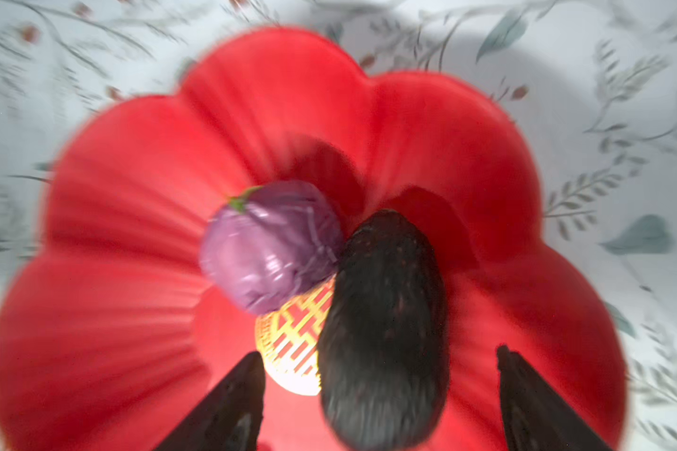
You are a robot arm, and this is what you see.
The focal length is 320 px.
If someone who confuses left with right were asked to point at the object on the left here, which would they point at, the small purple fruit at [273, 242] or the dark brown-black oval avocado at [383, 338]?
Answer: The dark brown-black oval avocado.
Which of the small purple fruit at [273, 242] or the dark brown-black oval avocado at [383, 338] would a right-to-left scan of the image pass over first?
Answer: The dark brown-black oval avocado.
